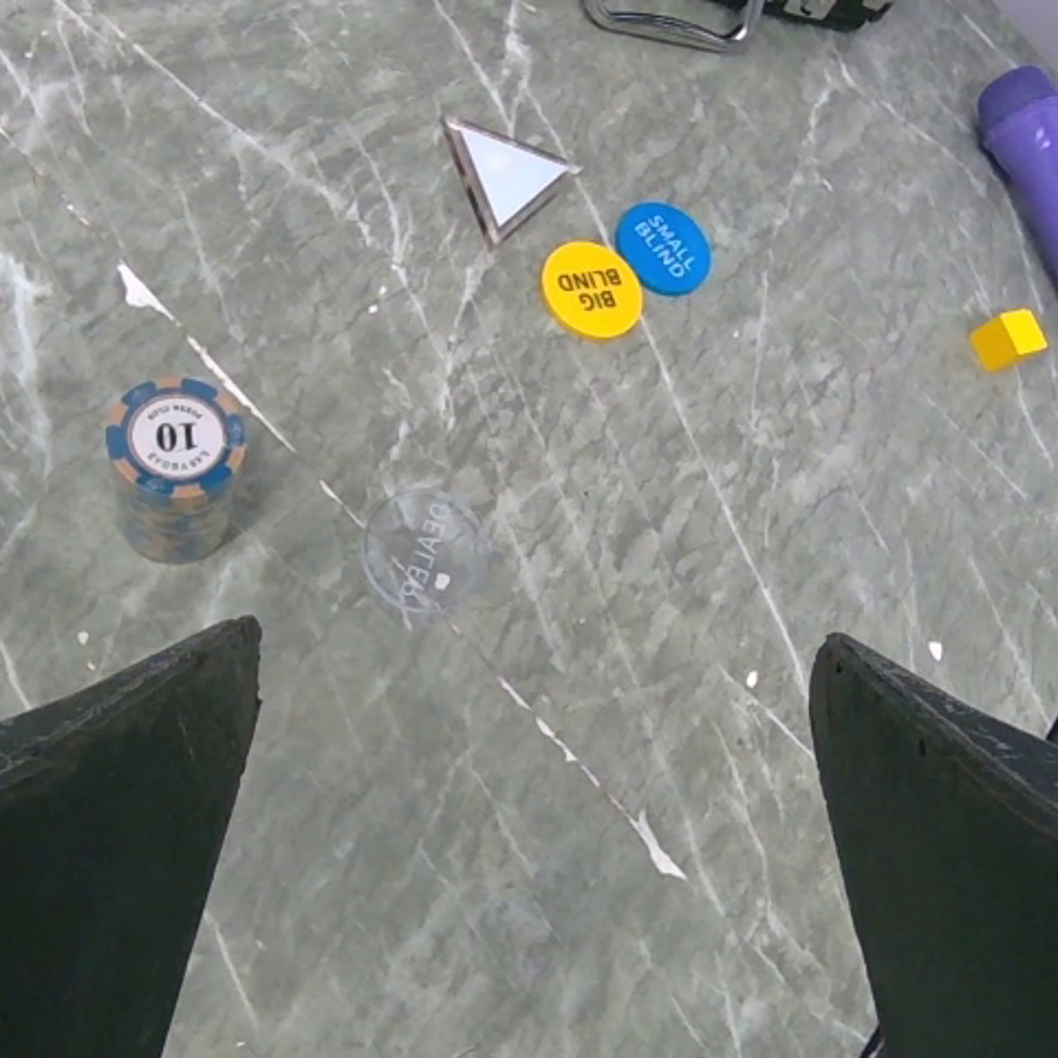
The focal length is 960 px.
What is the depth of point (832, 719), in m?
0.14
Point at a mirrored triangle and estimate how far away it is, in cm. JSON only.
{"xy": [512, 175], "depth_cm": 44.4}
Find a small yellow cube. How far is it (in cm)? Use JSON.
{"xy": [1003, 340], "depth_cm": 52.1}
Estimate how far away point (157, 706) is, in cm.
11.1
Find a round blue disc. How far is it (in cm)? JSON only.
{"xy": [660, 236], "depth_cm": 46.8}
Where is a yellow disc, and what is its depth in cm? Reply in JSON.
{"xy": [589, 285], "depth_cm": 44.3}
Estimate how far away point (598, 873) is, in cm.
36.5
